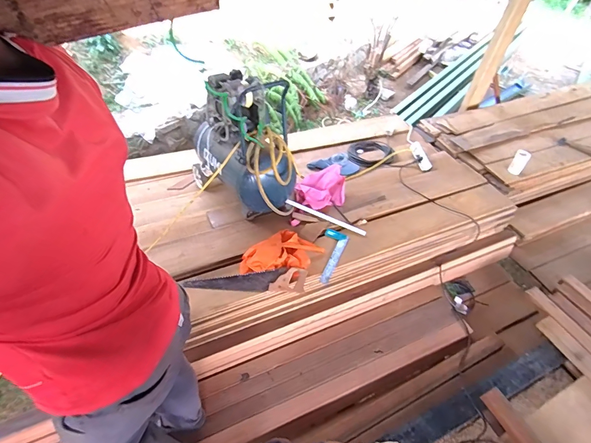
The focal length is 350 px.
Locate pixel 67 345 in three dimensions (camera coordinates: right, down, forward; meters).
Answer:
(-0.337, 0.183, 0.514)

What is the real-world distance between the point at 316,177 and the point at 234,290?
0.754 m

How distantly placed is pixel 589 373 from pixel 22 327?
6.425ft

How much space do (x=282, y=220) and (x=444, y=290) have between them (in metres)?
0.941

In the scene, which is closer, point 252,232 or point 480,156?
point 252,232

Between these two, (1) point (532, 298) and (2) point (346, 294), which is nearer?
(2) point (346, 294)

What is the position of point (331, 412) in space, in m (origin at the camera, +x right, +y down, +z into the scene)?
(0.146, 0.775, 1.407)

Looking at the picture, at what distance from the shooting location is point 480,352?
5.276 ft

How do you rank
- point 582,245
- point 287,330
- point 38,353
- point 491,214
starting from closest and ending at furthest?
point 38,353
point 287,330
point 491,214
point 582,245

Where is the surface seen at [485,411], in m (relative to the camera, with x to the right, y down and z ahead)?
(0.756, 0.754, 1.378)

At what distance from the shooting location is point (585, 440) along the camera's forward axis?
4.250 feet

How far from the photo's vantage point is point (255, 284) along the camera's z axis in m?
1.430

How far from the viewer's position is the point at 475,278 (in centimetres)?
205.1

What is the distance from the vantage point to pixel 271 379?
1459 millimetres

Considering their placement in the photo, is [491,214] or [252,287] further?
[491,214]

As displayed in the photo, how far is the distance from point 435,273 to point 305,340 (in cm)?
78.8

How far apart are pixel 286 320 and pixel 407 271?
67.2 centimetres

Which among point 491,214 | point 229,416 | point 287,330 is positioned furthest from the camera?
point 491,214

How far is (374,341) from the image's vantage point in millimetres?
1595

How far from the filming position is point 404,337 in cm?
162.0

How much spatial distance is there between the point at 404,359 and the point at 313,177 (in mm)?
981

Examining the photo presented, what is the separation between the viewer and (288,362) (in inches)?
59.06

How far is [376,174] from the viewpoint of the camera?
2064 millimetres
